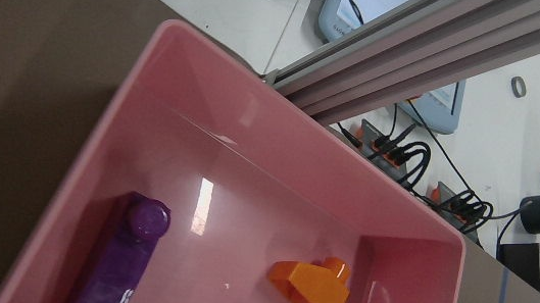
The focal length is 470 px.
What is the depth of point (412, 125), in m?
0.60
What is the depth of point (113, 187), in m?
0.35
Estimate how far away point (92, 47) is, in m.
0.37
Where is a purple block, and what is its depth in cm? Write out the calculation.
Pixel: (139, 219)
Edge pixels: (92, 254), (140, 277)
Size in the image = √((140 - 92)² + (277 - 254)²) = 53 px
True size ≈ 3.6 cm
Distance = focal length × true size / size in the image = 470 × 3.6 / 53 = 31.9 cm
